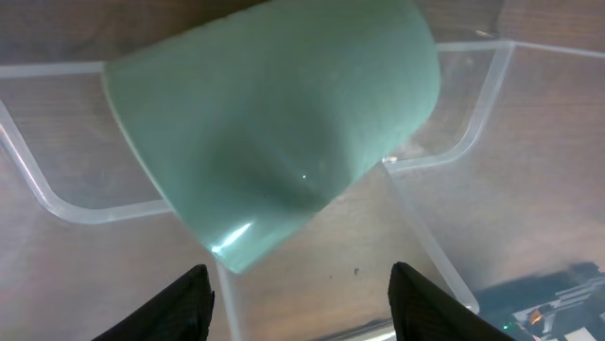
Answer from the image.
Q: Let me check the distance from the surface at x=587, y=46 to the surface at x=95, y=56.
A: approx. 278 mm
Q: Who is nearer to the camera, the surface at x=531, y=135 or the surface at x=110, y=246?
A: the surface at x=110, y=246
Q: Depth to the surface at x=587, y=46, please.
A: approx. 196 mm
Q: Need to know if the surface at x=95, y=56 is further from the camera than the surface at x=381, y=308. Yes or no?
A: no
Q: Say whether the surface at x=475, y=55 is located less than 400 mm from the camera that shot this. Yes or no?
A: yes
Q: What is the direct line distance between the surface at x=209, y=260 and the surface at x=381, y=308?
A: approx. 195 mm
